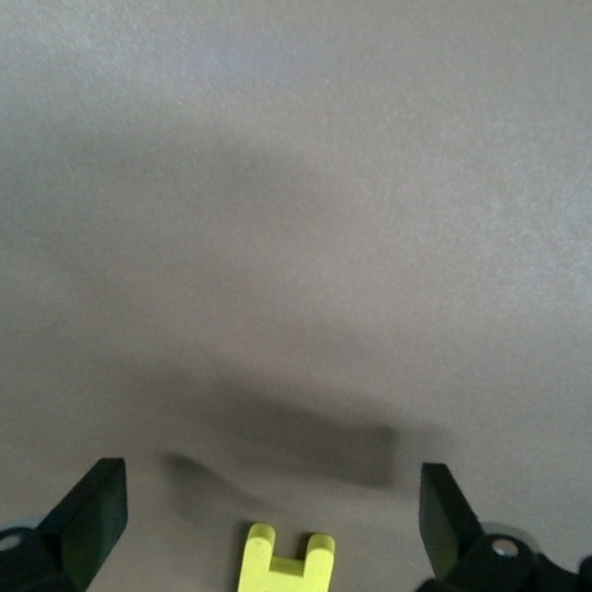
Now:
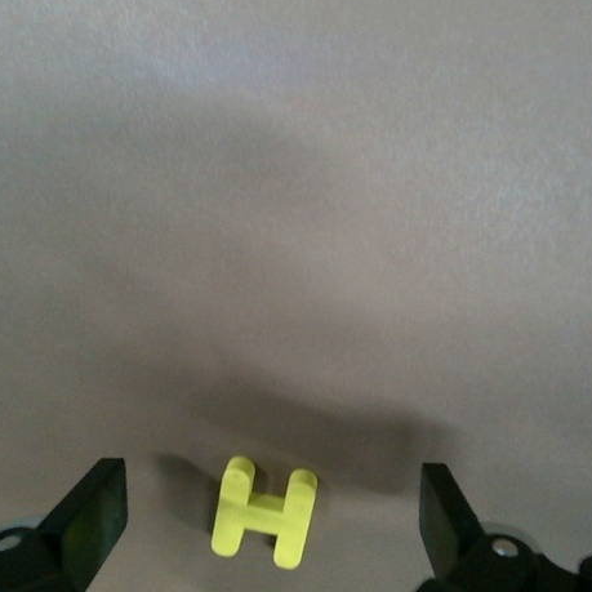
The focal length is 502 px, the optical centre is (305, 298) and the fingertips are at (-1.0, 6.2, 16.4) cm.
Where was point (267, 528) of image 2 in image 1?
out of view
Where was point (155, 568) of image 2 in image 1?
out of view
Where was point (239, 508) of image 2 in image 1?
[261, 574]
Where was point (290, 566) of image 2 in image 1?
out of view
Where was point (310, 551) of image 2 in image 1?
out of view
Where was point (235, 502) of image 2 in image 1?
[257, 567]
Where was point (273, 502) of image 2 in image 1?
[293, 566]
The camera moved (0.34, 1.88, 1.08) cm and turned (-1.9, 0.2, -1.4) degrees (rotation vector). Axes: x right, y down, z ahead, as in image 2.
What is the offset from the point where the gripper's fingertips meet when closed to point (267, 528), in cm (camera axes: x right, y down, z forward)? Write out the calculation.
Same point in image 1: out of view, so can't triangulate
Estimated depth ≈ 15.2 cm
Right of the camera = (x - centre x) * depth / focal length = (267 - 305) * 15.2 / 502 = -1.2 cm
Down from the camera = (y - centre y) * depth / focal length = (528 - 298) * 15.2 / 502 = 7.0 cm
Offset = (right, down, depth) - fingertips = (-1.2, 7.0, 15.2) - (-1.0, 6.2, 16.4) = (-0.2, 0.8, -1.2) cm
Between the fingers? yes
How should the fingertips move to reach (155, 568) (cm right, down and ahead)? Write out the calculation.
Same point in image 1: out of view, so can't triangulate
Estimated depth ≈ 16.8 cm
Right of the camera = (x - centre x) * depth / focal length = (155 - 305) * 16.8 / 502 = -5.0 cm
Down from the camera = (y - centre y) * depth / focal length = (568 - 298) * 16.8 / 502 = 9.0 cm
Offset = (right, down, depth) - fingertips = (-5.0, 9.0, 16.8) - (-1.0, 6.2, 16.4) = (-4.0, 2.8, 0.4) cm
Between the fingers? no
